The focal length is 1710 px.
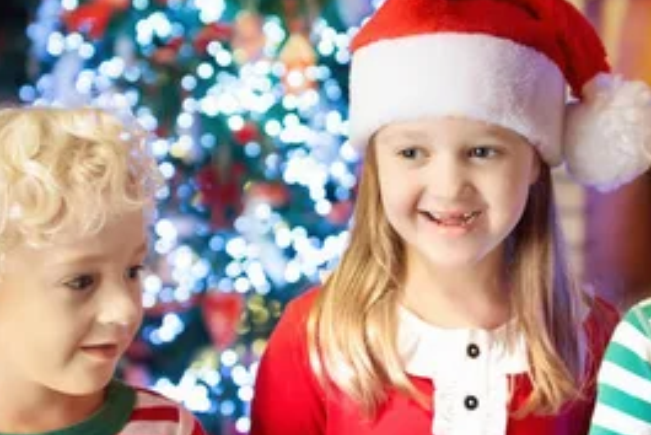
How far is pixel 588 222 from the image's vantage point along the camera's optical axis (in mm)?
4731

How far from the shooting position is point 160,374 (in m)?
3.81

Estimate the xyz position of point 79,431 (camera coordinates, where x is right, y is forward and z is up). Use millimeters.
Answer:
(-242, 1702, -211)

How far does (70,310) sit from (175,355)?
2148 mm

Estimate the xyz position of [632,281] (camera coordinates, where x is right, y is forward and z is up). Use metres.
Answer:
(0.92, 5.06, -0.19)

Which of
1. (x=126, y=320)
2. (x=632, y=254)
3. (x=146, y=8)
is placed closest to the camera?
(x=126, y=320)

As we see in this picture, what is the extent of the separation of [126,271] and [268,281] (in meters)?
2.11

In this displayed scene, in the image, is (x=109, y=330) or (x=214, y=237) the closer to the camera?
(x=109, y=330)

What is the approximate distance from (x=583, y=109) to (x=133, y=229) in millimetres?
569

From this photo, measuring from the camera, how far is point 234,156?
3725 mm

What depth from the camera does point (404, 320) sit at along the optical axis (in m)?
1.95

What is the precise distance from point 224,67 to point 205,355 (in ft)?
2.10

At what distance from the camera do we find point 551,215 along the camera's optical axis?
2.00 m

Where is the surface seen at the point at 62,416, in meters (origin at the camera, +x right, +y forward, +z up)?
(-0.26, 1.71, -0.20)

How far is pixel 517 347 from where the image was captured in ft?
6.30

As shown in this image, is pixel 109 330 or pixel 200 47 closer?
pixel 109 330

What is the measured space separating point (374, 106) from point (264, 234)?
1835 mm

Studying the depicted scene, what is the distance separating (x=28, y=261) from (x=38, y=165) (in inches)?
3.6

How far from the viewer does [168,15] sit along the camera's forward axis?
12.1 ft

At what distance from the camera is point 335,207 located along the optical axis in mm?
3850

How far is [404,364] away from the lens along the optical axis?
6.31 feet

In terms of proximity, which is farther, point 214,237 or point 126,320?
point 214,237

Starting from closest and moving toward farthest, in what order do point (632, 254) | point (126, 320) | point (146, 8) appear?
point (126, 320) < point (146, 8) < point (632, 254)
